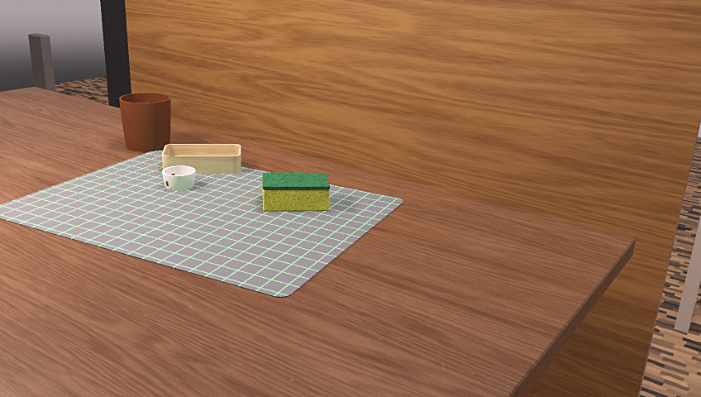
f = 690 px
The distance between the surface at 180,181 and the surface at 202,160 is 0.088 m.
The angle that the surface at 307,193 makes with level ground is 89 deg.
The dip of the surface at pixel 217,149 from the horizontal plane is 90 deg.
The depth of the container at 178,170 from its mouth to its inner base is 0.019 m.
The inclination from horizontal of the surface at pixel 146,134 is 86 deg.
